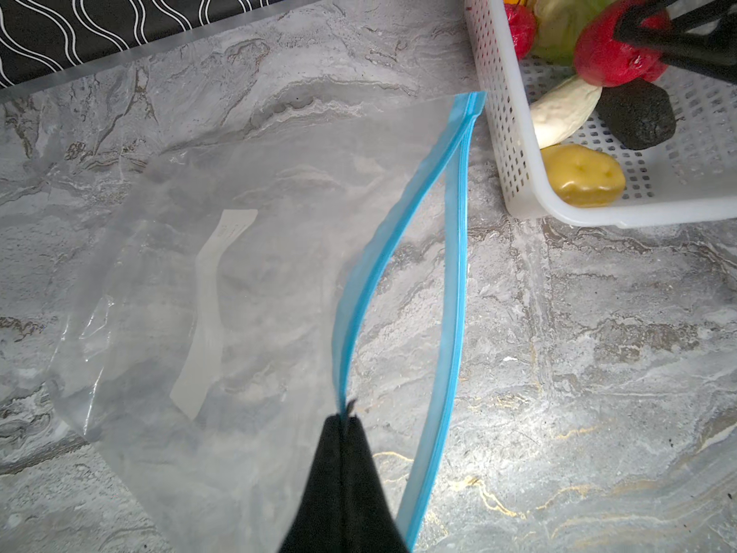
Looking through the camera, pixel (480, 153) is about 36.9 cm away.
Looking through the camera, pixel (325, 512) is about 6.4 cm away.
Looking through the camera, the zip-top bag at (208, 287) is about 30.8 cm away.
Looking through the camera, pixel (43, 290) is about 28.8 cm away.
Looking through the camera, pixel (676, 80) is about 36.6 cm away.
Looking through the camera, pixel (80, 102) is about 31.9 cm away.
